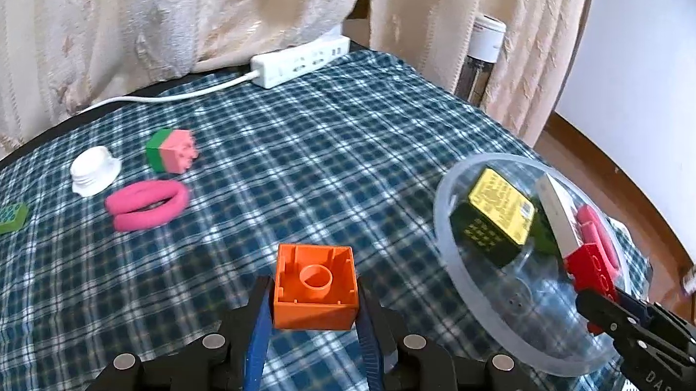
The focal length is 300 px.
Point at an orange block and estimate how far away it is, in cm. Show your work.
Pixel: (315, 294)
Opposite edges: (274, 285), (356, 288)
Size in pixels = sqrt((356 - 274)^2 + (288 - 285)^2) = 82 px
Physical size ≈ 3.1 cm
Depth = focal length * physical size / size in pixels = 300 * 3.1 / 82 = 11.3 cm
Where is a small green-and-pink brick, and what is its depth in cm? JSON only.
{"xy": [170, 150], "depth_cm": 25.8}
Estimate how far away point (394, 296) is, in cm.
19.6
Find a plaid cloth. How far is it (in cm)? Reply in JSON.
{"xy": [342, 155], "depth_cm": 29.8}
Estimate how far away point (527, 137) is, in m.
1.182
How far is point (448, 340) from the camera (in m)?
0.173
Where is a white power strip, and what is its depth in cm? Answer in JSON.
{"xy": [279, 66], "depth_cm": 39.1}
